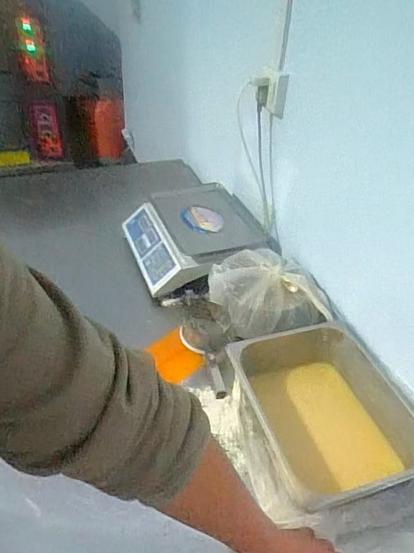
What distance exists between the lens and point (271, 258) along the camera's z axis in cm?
103.2

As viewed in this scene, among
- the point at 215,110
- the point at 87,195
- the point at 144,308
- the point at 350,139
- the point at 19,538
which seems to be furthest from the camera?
the point at 87,195

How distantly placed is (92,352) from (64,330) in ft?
0.085

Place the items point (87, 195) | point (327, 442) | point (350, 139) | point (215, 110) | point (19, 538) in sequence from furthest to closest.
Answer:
1. point (87, 195)
2. point (215, 110)
3. point (350, 139)
4. point (327, 442)
5. point (19, 538)

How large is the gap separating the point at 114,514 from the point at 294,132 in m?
0.920

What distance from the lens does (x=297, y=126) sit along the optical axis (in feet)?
3.490

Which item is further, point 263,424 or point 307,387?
point 307,387

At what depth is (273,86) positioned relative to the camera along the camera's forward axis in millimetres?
1004

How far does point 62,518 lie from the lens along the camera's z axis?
0.731 metres

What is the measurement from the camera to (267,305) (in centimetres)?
93.4

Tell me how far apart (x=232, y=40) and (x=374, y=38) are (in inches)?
12.19

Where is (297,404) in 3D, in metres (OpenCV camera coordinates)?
(0.186, 0.264, 0.890)

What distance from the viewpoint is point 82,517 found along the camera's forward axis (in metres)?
0.731

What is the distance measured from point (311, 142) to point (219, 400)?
654 millimetres

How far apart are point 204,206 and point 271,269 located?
0.450 metres

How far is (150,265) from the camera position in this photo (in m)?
1.166

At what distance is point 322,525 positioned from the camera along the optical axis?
26.48 inches

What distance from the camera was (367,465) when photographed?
824 mm

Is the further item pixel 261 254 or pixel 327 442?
pixel 261 254

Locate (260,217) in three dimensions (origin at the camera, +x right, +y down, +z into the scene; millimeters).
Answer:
(161, -177, 1295)

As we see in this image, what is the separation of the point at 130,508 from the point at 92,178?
3.463 ft

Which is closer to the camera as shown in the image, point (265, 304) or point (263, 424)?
point (263, 424)

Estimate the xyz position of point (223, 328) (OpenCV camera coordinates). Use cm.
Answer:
(3.9, 11.9, 99.3)
